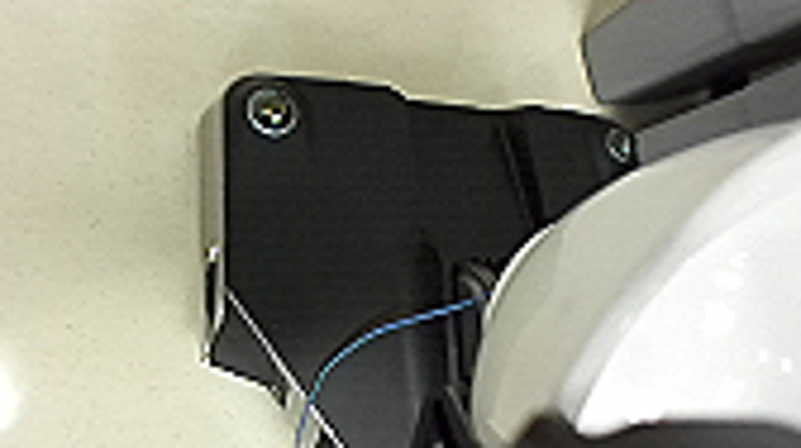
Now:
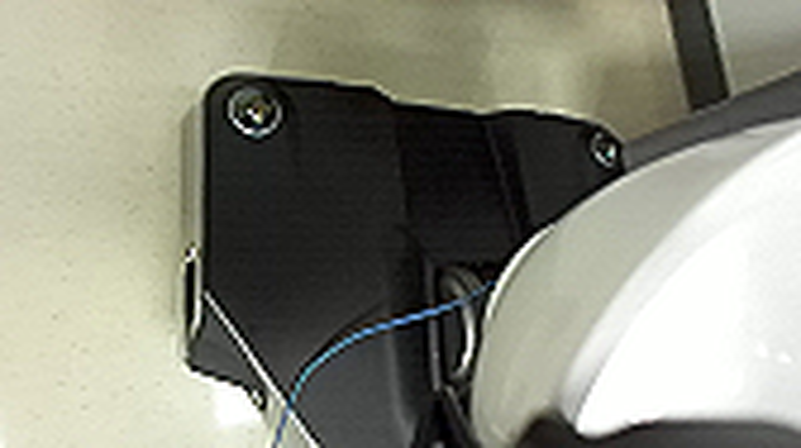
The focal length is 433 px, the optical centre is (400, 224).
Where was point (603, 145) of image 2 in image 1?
[617, 140]
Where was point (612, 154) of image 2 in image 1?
[626, 149]
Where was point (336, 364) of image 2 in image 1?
[356, 360]
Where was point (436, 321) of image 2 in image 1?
[453, 317]
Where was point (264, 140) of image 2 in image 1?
[282, 140]
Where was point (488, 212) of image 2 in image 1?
[503, 208]
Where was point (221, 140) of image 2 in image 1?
[240, 141]
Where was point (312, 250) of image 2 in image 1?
[330, 248]
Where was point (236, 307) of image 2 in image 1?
[258, 307]
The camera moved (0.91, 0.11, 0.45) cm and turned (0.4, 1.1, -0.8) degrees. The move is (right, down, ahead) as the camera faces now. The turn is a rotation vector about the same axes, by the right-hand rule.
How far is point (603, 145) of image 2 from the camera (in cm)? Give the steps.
Match in image 1: (617, 140)
Lens distortion: small
Without the rotation = (617, 140) rotated by (-0.4, -1.1, 0.8) degrees = (608, 147)
Parallax in x = 608 − 603 = 5 px, too small to triangulate
Estimated depth ≈ 68.5 cm
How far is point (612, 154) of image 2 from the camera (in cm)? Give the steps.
Match in image 1: (626, 149)
Lens distortion: small
Without the rotation = (626, 149) rotated by (-0.4, -1.1, 0.8) degrees = (616, 156)
Parallax in x = 616 − 612 = 4 px, too small to triangulate
Estimated depth ≈ 68.9 cm
